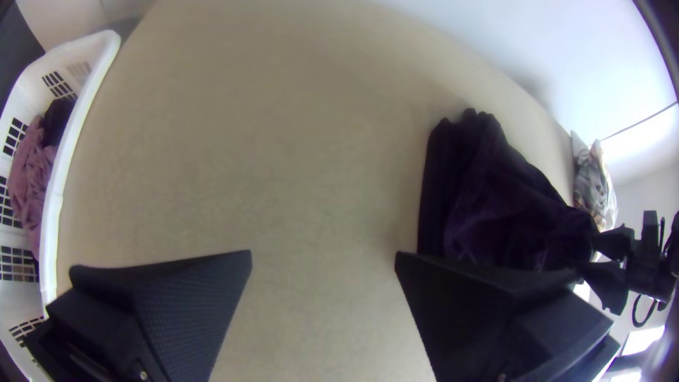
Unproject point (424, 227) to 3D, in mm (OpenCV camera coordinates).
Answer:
(102, 32, 229)

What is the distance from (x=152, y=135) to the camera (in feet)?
0.618

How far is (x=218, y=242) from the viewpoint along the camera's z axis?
0.613ft

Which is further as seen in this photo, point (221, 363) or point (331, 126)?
point (331, 126)

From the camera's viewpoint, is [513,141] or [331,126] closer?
[331,126]

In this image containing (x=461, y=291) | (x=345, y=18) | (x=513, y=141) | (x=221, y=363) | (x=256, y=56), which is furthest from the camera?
(x=513, y=141)

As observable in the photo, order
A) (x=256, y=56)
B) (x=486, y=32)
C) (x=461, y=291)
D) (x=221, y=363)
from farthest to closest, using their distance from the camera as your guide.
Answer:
1. (x=486, y=32)
2. (x=256, y=56)
3. (x=221, y=363)
4. (x=461, y=291)

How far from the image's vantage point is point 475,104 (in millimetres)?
304

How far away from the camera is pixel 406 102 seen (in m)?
0.264

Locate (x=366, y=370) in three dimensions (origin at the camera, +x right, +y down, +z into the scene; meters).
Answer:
(0.042, 0.170, 0.191)

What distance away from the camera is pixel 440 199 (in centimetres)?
23.3

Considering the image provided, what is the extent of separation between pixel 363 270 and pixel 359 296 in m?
0.025

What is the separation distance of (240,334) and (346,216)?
0.465 ft

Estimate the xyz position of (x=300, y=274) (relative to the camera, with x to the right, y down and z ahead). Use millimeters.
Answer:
(-19, 67, 197)

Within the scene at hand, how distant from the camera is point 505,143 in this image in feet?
0.846

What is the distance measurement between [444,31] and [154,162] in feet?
2.019

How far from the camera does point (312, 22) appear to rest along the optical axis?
0.855 ft

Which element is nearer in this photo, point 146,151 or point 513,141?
point 146,151

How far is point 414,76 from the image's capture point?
0.279m

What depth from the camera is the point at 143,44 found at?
20.2 cm

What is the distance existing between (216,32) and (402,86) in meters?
0.240

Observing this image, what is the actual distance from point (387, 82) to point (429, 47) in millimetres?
140

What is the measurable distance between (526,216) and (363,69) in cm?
29.0
